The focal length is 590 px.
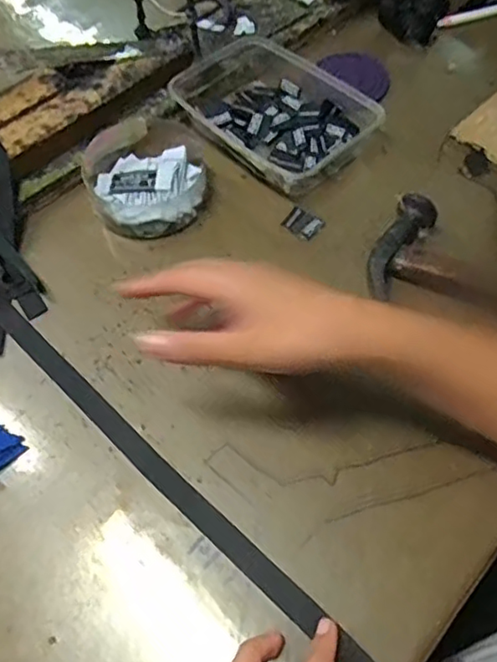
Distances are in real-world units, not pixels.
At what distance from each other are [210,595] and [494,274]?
0.308m

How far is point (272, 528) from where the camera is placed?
35.8 cm

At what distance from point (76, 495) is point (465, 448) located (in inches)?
9.87

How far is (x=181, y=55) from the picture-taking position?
55.1 cm

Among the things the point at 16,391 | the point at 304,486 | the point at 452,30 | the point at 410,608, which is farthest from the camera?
the point at 452,30

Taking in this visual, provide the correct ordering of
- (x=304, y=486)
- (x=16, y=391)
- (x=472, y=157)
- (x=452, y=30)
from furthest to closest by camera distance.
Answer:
(x=452, y=30), (x=472, y=157), (x=16, y=391), (x=304, y=486)

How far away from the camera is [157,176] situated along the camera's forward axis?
1.618ft

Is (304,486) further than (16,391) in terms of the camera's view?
No

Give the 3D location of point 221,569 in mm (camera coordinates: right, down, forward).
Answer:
(-16, 141, 349)

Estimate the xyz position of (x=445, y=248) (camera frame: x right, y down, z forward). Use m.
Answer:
(0.156, -0.065, 0.469)

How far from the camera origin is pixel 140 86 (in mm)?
537

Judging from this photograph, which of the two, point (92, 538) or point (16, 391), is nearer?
point (92, 538)

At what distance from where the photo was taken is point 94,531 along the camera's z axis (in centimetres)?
36.6

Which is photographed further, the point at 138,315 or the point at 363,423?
the point at 138,315

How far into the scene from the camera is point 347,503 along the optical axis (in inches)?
14.39

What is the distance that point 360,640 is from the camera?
0.323 m

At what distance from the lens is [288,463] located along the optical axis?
380mm

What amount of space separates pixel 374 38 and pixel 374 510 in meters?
0.504

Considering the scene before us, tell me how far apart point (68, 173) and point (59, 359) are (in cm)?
17.7

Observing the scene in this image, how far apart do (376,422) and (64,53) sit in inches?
17.07

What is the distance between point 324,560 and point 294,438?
7.9cm

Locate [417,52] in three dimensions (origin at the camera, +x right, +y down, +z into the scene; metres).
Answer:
(0.176, -0.292, 0.625)

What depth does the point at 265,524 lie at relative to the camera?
359mm
